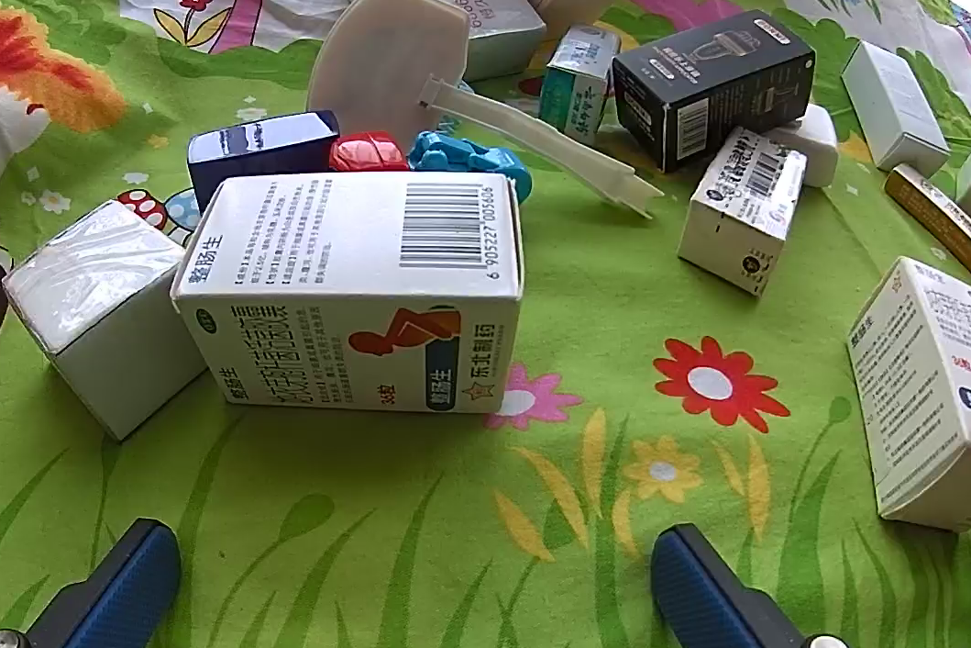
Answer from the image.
which direction does the barcode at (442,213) need to be dragged to reach the small white box at (91,296), right or left?
(A) left (B) right
A
From what you can see, is the barcode too wide to fit between fingers opened to 3 centimetres?
(A) No (B) Yes
A
